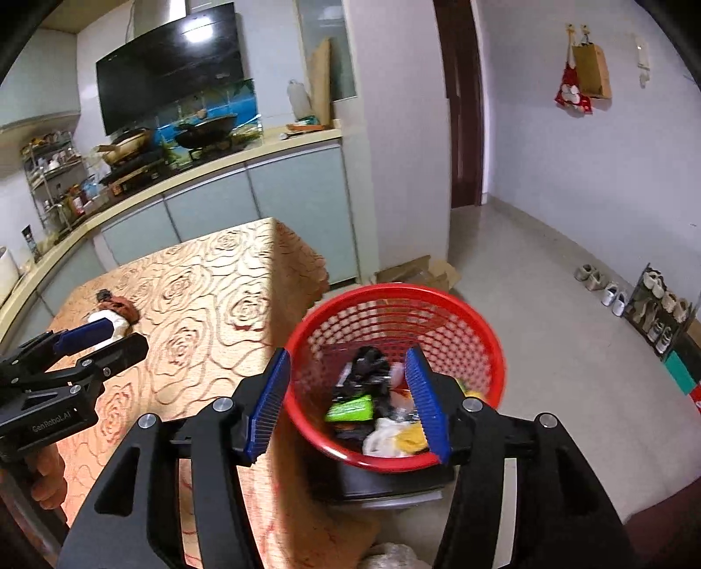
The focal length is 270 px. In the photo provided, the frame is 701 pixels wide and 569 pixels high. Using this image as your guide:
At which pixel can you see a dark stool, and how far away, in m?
(384, 481), 0.288 m

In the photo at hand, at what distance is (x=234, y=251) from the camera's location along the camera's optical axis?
429 millimetres

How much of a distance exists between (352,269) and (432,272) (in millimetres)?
443

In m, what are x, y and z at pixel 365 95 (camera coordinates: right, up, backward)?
(0.051, 0.572, -0.651)

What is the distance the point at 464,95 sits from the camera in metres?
1.487

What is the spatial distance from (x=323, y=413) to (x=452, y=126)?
2.058 meters

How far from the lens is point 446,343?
0.303 metres

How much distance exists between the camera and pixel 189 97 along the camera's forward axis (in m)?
1.007

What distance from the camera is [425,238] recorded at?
40.50 inches

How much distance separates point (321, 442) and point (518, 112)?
2.170 meters

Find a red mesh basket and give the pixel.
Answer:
(394, 302)

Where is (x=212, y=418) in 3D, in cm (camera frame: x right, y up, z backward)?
(-4.0, -3.9, -6.6)

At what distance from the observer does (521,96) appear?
1.222 metres

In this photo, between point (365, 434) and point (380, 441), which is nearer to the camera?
point (380, 441)

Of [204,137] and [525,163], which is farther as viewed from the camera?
[525,163]

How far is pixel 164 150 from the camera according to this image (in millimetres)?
1123

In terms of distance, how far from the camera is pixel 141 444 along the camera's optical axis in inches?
1.92

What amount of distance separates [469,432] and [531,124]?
2079 mm
